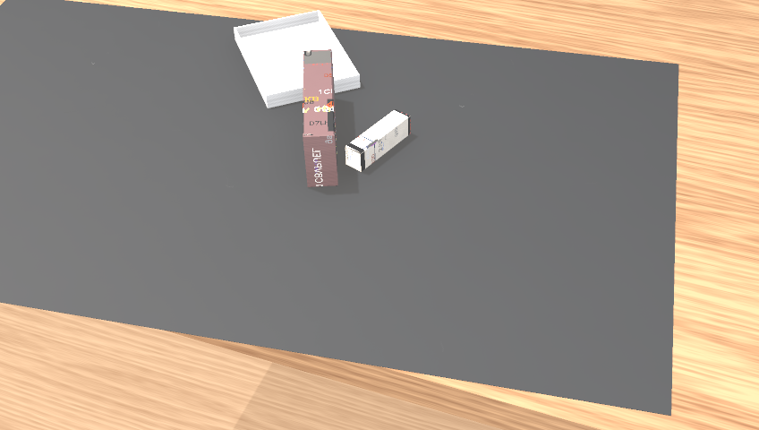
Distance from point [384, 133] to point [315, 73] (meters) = 0.07
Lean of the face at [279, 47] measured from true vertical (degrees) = 90
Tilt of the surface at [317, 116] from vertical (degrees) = 90
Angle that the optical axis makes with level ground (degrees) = 42
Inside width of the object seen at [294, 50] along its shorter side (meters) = 0.07
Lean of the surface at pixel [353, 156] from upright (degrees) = 1
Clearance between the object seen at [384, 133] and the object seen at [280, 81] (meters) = 0.06
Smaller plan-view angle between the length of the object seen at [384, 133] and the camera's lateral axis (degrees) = 50
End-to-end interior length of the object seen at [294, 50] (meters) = 0.11
